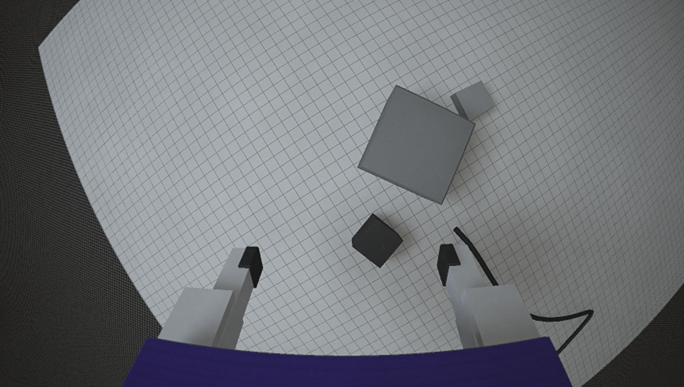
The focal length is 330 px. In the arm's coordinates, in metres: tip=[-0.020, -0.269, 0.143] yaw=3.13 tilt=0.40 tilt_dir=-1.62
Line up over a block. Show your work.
Block: at (376, 240)
Where the gripper would land: (349, 220)
Gap right in the image ~ 0.020 m
Gap up in the image ~ -0.011 m
Image right, in the arm's axes = (cos(yaw), sin(yaw)) = (cos(3.13), sin(3.13)) = (-1.000, 0.012)
Image up, in the arm's axes = (-sin(yaw), cos(yaw)) = (-0.012, -1.000)
Move = gap right * image right + gap up * image up = 0.020 * (-1.000, 0.012) + (-0.011) * (-0.012, -1.000) = (-0.020, 0.011) m
Target = tip + move = (-0.020, -0.269) + (-0.020, 0.011) = (-0.040, -0.258) m
Distance to move = sqrt((-0.020)**2 + 0.011**2) = 0.023 m
Lined up to begin with (within 0.02 m)? 0.023 >= 0.02, so no
